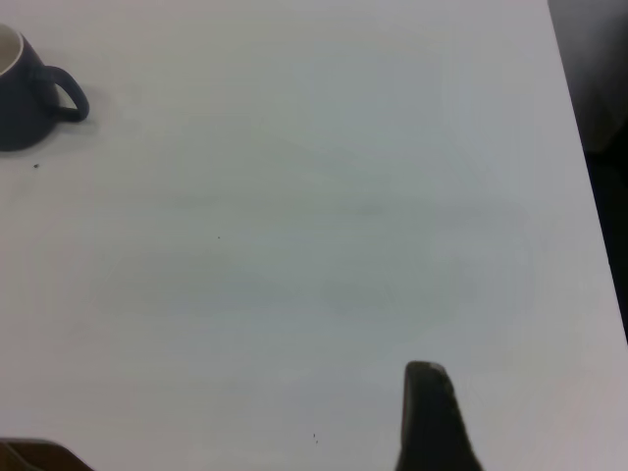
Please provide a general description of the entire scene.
The photo shows a pale, mostly bare surface with a few small dark specks on it. Part of a dark mug with a handle is visible in the upper left corner, and dark shapes enter the view from the bottom edge. A dark area lies beyond the surface along the right side.

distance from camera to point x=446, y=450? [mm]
91

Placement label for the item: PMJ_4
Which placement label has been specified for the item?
PMJ_4

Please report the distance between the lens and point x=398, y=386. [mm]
469

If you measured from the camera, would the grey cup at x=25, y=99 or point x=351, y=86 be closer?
grey cup at x=25, y=99

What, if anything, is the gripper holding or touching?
The gripper does not appear to be holding or touching anything.

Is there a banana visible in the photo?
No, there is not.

